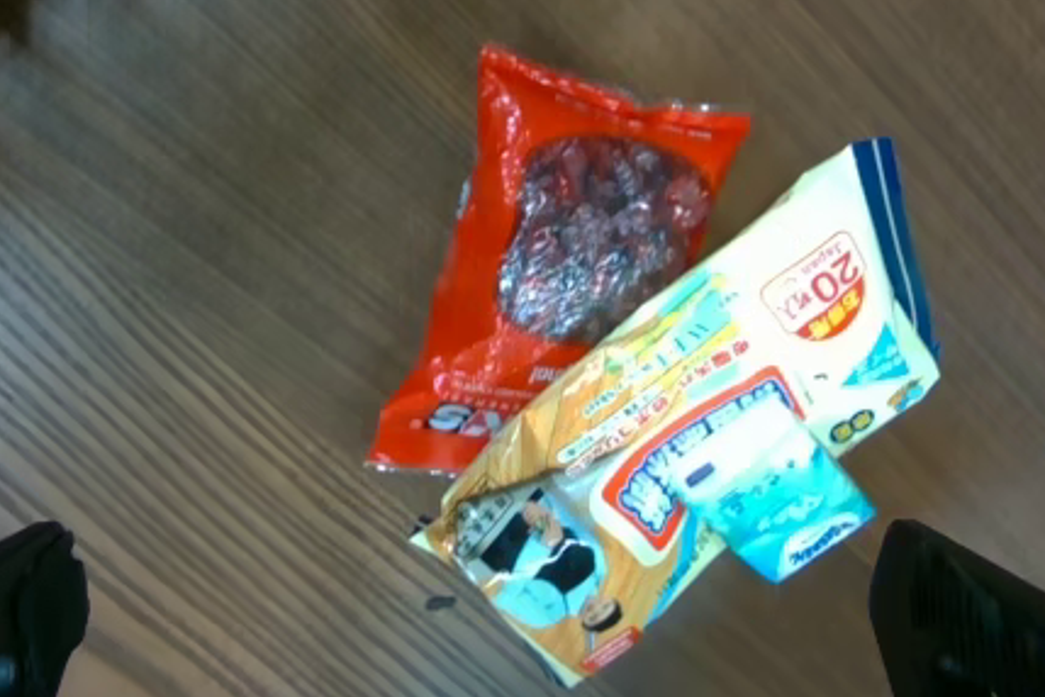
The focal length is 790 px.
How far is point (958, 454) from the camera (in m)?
0.369
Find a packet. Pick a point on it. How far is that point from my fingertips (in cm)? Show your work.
Where the fingertips would meet: pixel (471, 564), depth ≈ 9.5 cm
Packet: pixel (788, 327), depth ≈ 28.4 cm
Forward = object depth − fingertip depth = 28.4 − 9.5 = 18.9 cm
Right of the fingertips ≈ 11.2 cm
Down from the fingertips ≈ -1.8 cm
Distance = √(forward² + right² + down²) = √(18.9² + 11.2² + (-1.8)²) = 22.0 cm
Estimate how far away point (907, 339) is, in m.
0.304
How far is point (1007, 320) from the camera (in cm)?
36.0
